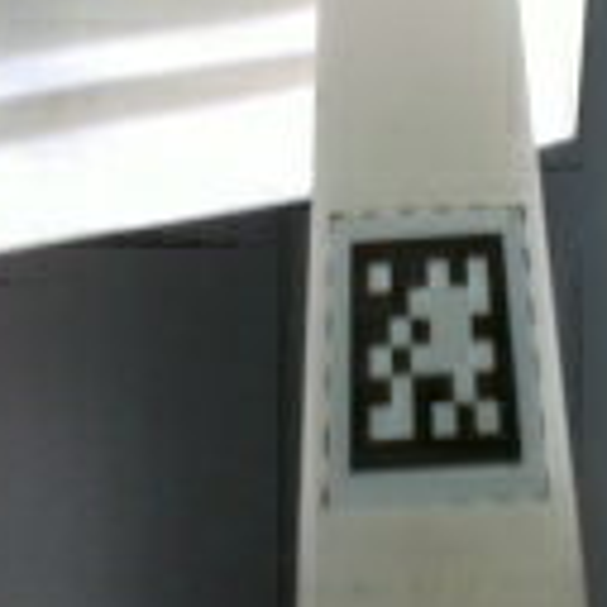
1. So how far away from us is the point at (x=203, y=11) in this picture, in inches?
Approximately 7.2 in.
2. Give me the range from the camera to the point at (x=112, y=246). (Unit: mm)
The depth is 251 mm.
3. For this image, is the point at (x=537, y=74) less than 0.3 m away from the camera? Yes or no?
yes
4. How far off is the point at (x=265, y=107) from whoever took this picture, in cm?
18.3 cm.
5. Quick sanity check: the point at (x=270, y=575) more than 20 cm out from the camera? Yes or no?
yes
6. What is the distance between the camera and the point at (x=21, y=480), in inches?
Roughly 12.3 in from the viewpoint.
